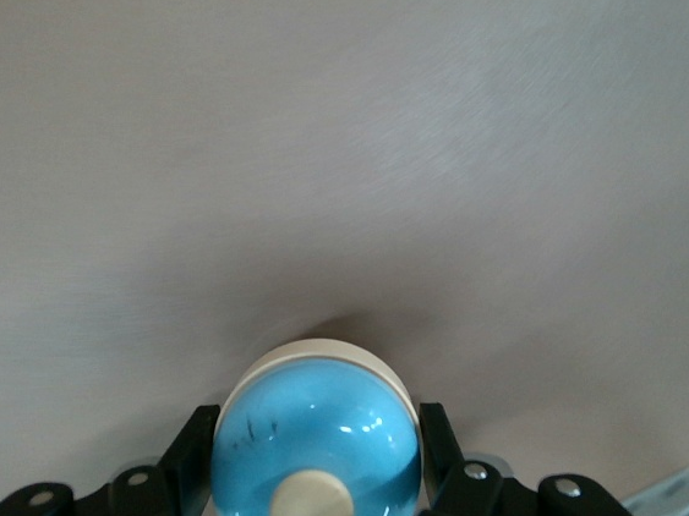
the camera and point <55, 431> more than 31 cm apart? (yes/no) no
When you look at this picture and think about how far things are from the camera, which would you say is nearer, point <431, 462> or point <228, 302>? That would be point <431, 462>.
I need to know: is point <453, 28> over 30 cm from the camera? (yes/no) no
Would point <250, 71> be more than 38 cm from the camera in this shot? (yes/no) no
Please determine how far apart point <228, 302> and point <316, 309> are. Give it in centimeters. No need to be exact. approx 3 cm
